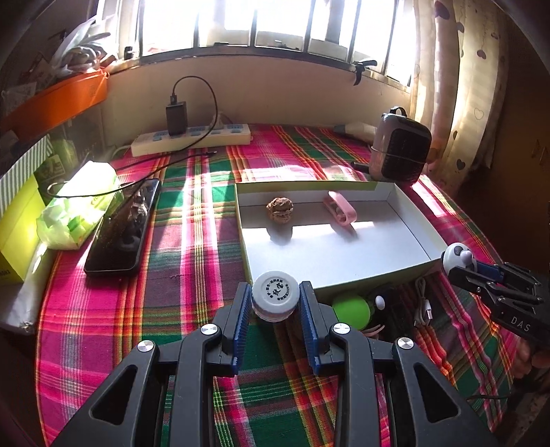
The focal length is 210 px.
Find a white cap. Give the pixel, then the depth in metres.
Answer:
(275, 297), 0.109 metres

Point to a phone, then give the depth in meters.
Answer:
(123, 227), 0.212 meters

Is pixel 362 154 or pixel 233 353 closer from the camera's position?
pixel 233 353

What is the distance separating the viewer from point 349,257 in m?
0.221

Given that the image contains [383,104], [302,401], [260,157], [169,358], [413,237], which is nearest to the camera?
[169,358]

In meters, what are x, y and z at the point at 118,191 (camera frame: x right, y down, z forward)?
(-0.234, -0.051, 0.256)

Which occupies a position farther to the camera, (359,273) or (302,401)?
(359,273)

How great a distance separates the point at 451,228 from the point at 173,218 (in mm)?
449

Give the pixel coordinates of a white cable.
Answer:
(425,305)

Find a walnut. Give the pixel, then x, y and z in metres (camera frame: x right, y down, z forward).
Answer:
(279,207), at (0.005, -0.018, 0.233)

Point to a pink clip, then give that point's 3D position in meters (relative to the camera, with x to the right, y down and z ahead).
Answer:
[340,210], at (0.083, -0.017, 0.262)

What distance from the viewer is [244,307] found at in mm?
96

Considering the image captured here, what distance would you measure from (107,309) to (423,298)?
0.320 meters

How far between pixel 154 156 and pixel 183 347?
0.403 meters

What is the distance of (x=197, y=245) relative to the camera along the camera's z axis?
213 millimetres

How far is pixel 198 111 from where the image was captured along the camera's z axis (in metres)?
0.459

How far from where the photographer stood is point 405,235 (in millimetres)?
259

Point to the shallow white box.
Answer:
(409, 223)

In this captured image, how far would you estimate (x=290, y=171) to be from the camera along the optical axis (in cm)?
34.5

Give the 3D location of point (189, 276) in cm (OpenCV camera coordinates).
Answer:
(-8.0, 4.9, 18.5)

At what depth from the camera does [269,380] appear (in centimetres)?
12.6

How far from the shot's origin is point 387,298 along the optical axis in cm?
16.4

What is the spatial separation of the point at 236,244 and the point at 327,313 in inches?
5.81
